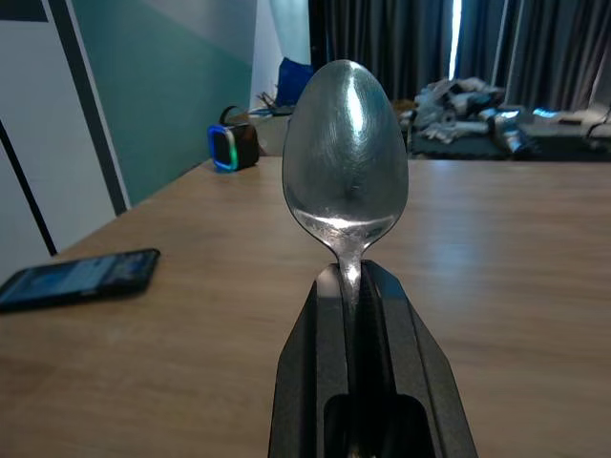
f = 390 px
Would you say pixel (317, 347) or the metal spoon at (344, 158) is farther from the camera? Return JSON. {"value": "metal spoon at (344, 158)"}
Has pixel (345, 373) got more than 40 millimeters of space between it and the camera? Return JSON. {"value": true}
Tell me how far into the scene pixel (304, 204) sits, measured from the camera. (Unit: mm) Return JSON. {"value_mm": 129}
